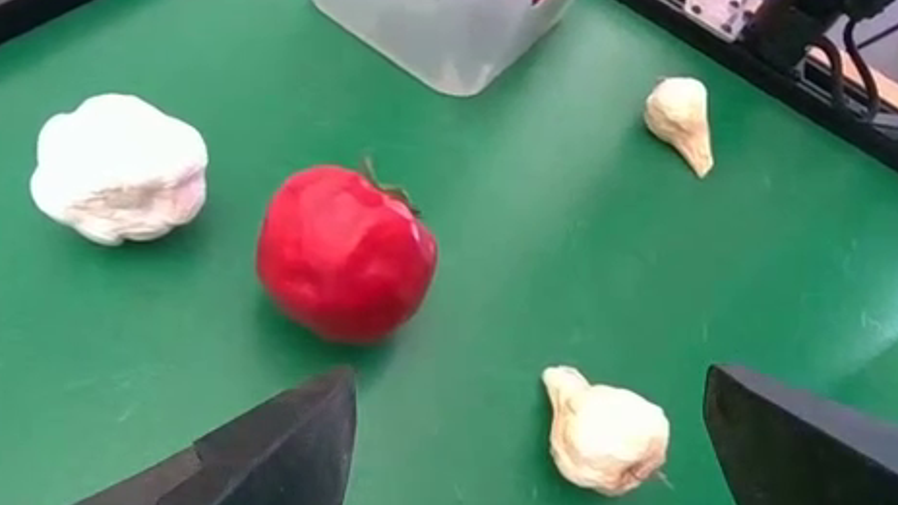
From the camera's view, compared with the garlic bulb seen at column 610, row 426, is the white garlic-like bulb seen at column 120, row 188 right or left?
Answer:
left
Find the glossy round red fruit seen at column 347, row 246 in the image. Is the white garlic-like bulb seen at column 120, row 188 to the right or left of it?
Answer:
left
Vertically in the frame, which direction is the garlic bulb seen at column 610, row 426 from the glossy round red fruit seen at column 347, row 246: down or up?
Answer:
down
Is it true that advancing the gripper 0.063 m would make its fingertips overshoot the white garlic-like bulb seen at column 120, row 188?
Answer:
no
